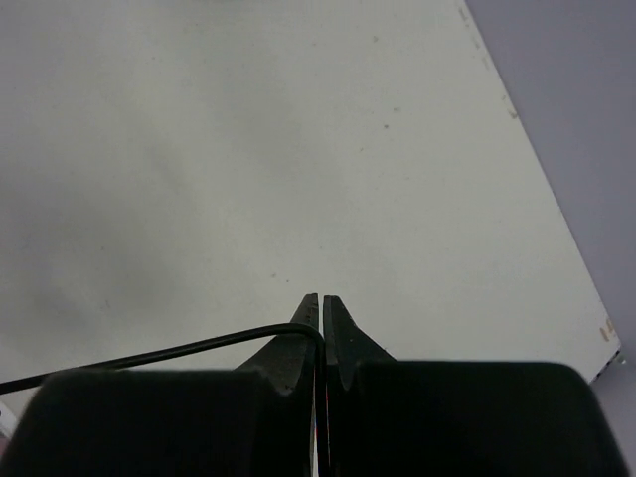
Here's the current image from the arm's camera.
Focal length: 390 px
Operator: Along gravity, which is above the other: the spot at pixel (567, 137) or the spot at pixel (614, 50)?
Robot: the spot at pixel (614, 50)
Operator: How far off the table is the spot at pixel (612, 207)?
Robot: 2.8 inches
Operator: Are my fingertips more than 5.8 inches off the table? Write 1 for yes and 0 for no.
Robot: 1
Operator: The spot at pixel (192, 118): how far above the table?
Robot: 0.0 inches
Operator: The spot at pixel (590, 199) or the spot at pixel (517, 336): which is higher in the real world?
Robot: the spot at pixel (590, 199)
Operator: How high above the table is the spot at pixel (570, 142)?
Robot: 2.1 inches
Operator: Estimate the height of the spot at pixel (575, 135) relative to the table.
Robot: 2.5 inches
